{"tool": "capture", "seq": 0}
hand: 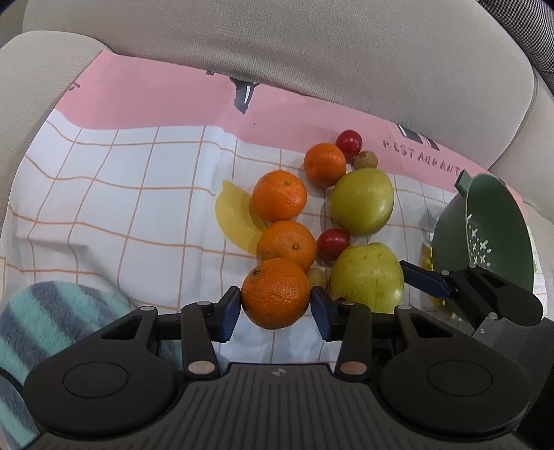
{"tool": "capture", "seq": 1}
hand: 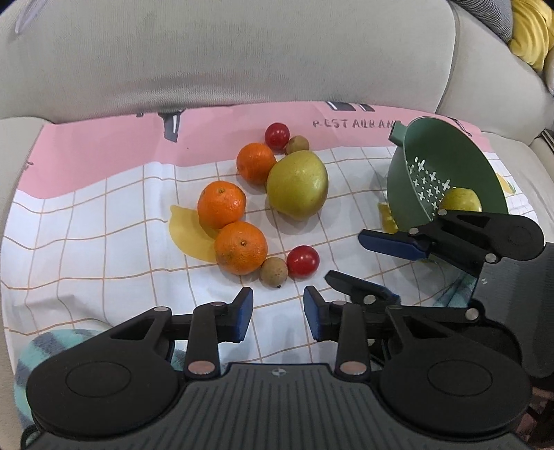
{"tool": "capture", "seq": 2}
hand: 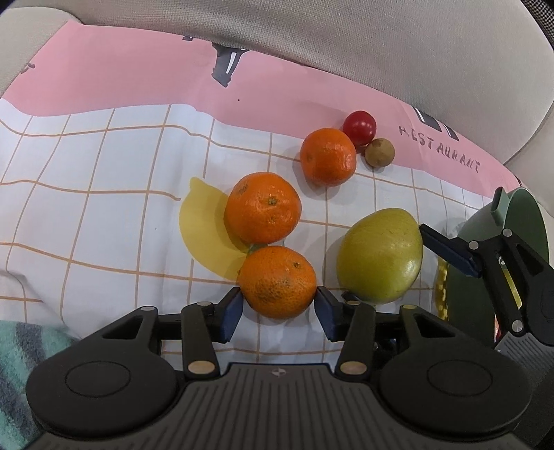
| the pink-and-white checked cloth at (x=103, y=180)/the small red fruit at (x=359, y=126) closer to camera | the pink-and-white checked cloth |
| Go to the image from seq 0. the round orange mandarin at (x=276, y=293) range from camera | 131mm |
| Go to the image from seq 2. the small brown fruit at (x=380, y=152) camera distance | 205mm |
